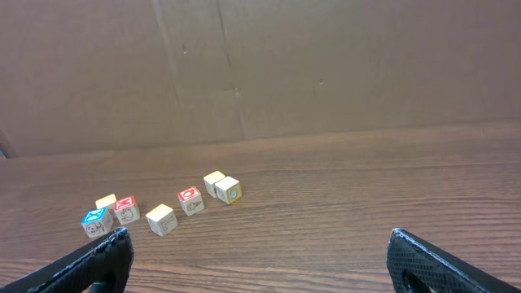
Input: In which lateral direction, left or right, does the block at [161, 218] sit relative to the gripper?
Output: left
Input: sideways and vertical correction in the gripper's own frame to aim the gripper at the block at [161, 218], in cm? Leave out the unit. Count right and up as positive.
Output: [-13.9, -18.0]
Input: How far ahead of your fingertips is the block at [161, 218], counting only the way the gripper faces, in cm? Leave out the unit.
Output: 22.6
